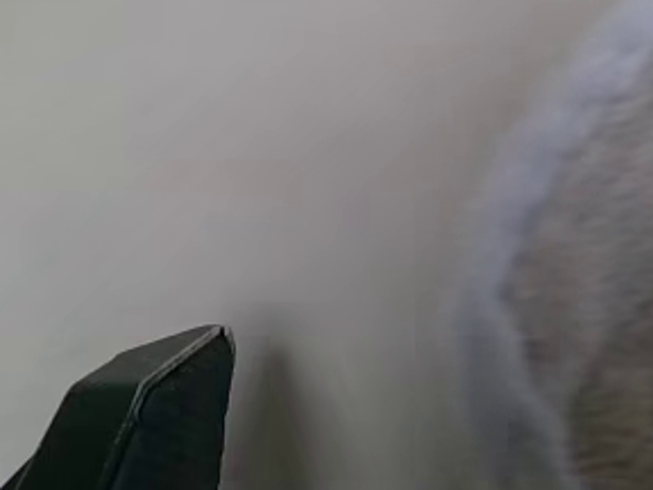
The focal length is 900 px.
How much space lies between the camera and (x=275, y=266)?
120 millimetres

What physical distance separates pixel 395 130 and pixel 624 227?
35mm

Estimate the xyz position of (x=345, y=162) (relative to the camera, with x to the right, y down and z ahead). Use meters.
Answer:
(0.003, -0.011, 0.125)

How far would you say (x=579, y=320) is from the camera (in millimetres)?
105

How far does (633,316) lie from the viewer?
103 millimetres

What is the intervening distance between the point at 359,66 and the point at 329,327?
39 millimetres

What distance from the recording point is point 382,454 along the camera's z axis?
11.1 centimetres

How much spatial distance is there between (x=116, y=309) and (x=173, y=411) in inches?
1.48

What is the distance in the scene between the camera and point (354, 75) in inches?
5.12

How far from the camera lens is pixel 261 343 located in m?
0.116

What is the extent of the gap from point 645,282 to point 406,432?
0.035 metres

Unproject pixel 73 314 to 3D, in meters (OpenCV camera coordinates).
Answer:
(-0.031, 0.009, 0.114)

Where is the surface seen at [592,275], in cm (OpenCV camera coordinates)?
(3.2, 0.4, 10.6)

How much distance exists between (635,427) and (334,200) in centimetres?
5.0

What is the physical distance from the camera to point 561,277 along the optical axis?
107 mm

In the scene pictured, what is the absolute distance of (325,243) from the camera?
12.2 centimetres

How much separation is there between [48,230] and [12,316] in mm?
12

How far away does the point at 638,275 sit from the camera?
105 mm
